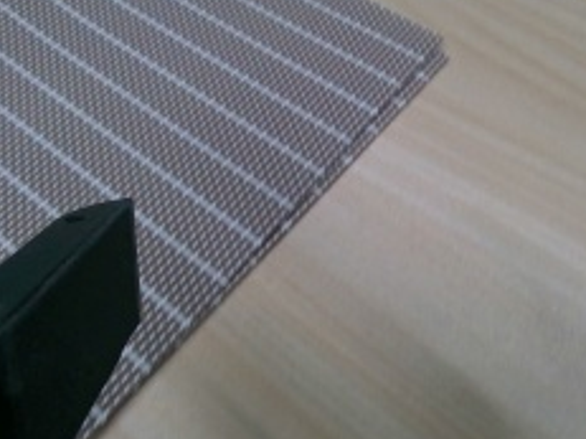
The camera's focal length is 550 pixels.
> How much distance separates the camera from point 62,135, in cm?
15.8 cm.
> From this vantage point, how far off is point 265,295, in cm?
13.7 cm.
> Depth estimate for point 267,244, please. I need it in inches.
5.6 in.
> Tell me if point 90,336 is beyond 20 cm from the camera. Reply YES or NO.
NO.
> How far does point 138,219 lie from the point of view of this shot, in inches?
5.7 in.
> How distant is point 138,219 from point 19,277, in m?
0.079 m.
